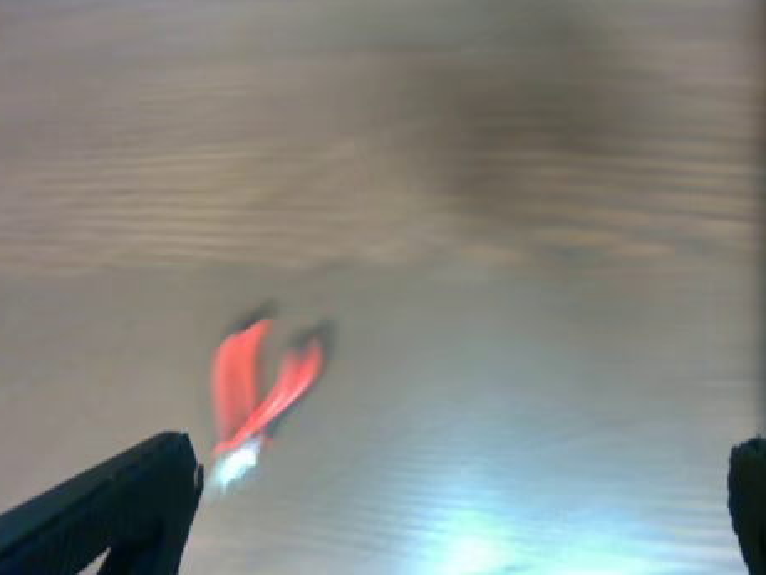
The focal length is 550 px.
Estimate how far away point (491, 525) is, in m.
0.321
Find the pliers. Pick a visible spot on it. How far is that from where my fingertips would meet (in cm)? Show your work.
Where the fingertips would meet: at (460, 467), depth ~ 9.5 cm
Pliers: at (247, 418), depth ~ 34.5 cm
Forward = object depth - fingertip depth = 34.5 - 9.5 = 25.0 cm
Right of the fingertips ~ -13.8 cm
Down from the fingertips ~ 5.8 cm
Distance = sqrt(forward**2 + right**2 + down**2) = sqrt(25.0**2 + (-13.8)**2 + 5.8**2) = 29.1 cm
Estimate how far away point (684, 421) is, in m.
0.315
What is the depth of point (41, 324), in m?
0.370
